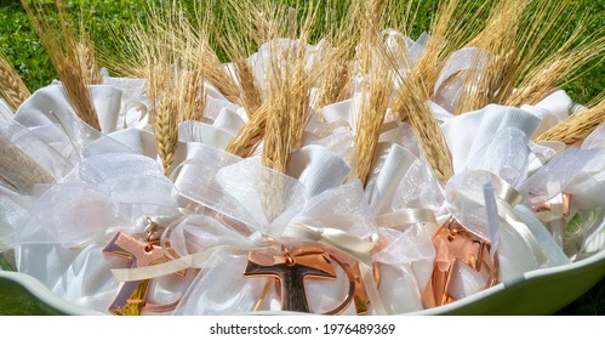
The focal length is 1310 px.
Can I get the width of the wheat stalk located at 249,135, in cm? 1.3 centimeters
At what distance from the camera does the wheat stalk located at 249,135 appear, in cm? 74.1 centimeters
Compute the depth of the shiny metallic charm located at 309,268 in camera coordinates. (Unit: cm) 68.7 centimeters
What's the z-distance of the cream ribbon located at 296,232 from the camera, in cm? 68.4 centimeters
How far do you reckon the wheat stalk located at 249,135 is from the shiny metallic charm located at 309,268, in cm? 9.6 centimeters
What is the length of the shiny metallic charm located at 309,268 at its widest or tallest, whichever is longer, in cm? 6.9 centimeters
